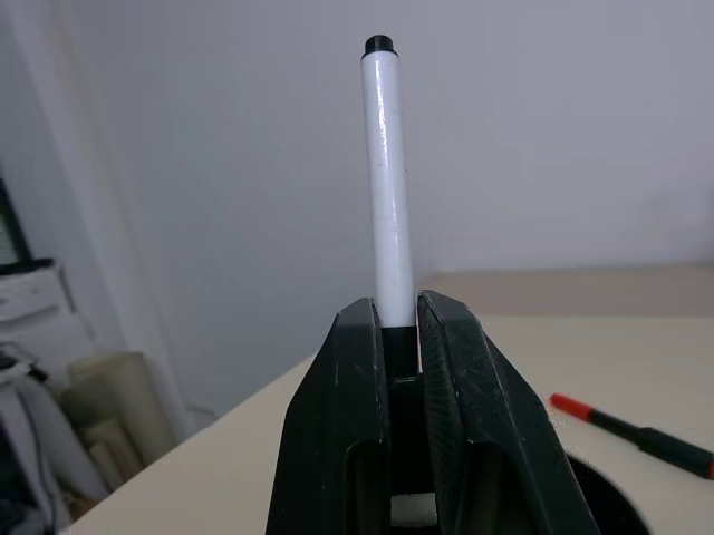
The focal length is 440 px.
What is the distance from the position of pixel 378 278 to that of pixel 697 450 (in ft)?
0.98

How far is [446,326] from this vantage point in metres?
0.08

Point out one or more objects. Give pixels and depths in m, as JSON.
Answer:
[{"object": "white marker", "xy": [391, 190], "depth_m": 0.098}]

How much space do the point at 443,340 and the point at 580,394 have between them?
37.0 cm

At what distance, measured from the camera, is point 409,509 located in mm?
79

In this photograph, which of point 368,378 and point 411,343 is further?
point 411,343

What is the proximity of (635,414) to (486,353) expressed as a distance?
347 mm

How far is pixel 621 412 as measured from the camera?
1.129 ft

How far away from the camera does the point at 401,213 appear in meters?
0.10

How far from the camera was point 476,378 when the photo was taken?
0.215ft

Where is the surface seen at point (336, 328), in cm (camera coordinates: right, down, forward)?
(-0.4, 1.1, 8.2)

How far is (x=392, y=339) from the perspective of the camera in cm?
9.1

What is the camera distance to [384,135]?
10.1 centimetres

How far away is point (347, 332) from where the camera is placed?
0.261ft

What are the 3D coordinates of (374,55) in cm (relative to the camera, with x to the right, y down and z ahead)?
(0.4, -5.0, 10.4)

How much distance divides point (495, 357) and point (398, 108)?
0.06 m
